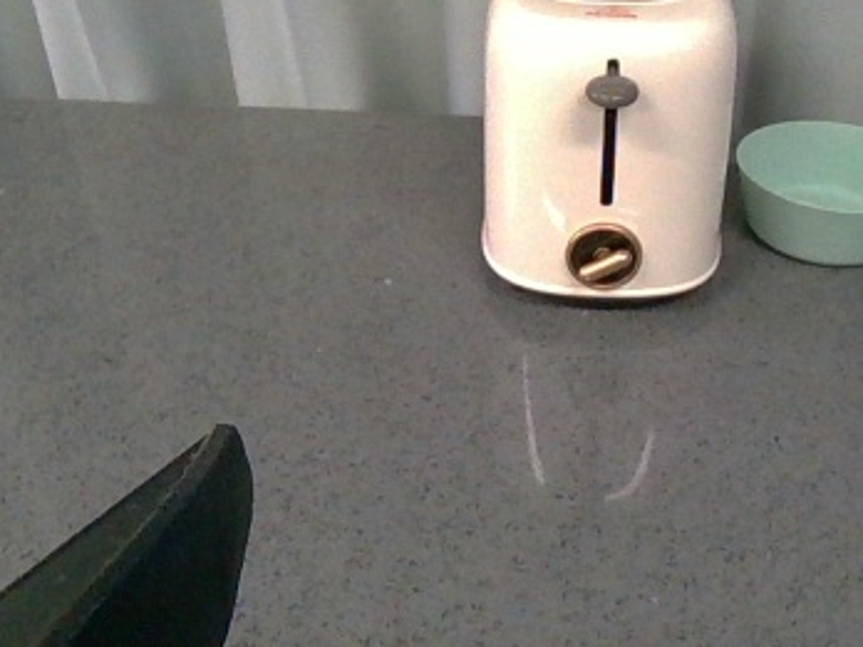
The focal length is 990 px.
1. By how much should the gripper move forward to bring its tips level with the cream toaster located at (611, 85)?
About 36.4 centimeters.
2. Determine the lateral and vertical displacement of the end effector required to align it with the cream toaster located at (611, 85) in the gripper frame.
2.2 centimeters right; 9.2 centimeters down.
